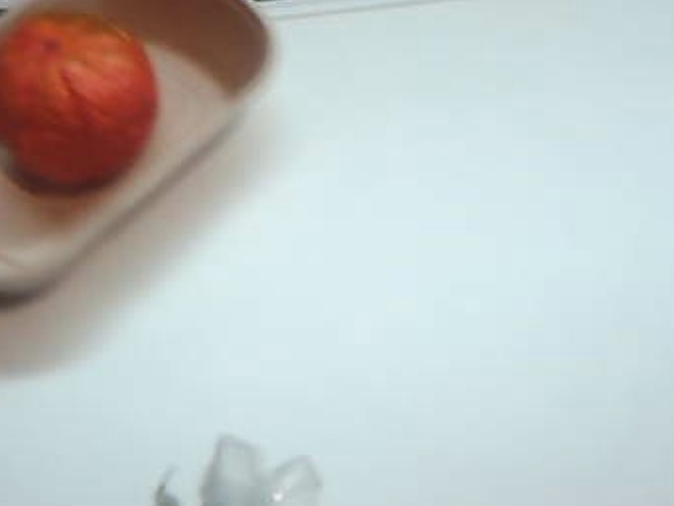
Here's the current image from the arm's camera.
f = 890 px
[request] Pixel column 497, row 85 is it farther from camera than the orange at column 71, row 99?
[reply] yes
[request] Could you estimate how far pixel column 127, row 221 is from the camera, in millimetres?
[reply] about 391 millimetres
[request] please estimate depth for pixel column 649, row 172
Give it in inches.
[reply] about 17.3 inches
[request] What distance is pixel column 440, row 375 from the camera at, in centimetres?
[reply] about 37.6 centimetres
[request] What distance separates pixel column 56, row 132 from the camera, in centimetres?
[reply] about 34.7 centimetres
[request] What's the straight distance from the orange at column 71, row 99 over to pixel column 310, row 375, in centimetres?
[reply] about 14.6 centimetres
